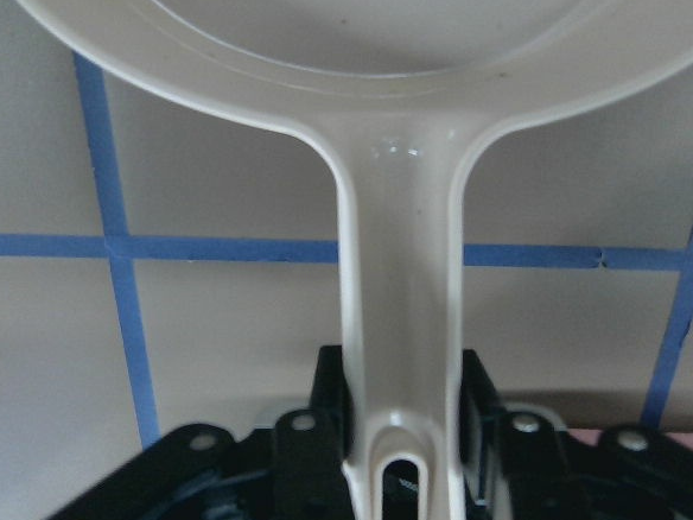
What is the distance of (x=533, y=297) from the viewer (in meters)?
0.231

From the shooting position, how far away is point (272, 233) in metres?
0.224

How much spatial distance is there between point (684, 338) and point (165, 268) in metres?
0.225

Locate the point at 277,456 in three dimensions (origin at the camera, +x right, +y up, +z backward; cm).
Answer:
(-1.2, -3.5, -9.7)

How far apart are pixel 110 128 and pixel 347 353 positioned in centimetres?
13.7

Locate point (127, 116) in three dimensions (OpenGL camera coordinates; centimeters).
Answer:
(-8.3, 5.4, -21.1)

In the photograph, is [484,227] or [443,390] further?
[484,227]

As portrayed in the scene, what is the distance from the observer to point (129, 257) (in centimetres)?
22.9

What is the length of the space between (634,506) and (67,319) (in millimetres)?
225

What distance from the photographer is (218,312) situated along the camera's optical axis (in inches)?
9.32

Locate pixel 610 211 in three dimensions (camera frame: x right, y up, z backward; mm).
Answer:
(106, 19, -218)

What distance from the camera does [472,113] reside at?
0.137 meters

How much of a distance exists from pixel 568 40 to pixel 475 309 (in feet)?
0.365

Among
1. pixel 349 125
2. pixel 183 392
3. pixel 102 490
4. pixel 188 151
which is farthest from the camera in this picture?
pixel 183 392

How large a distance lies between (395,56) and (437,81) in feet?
0.056

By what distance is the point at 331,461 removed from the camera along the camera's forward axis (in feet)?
0.312

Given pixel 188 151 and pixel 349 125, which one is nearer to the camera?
pixel 349 125

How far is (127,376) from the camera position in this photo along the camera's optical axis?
0.250 m

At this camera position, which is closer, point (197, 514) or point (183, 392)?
point (197, 514)

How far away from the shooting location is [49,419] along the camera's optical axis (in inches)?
10.18

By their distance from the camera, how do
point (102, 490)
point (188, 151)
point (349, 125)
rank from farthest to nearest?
1. point (188, 151)
2. point (349, 125)
3. point (102, 490)

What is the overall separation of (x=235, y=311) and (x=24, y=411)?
0.115 meters

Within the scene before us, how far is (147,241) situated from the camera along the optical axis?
0.743ft
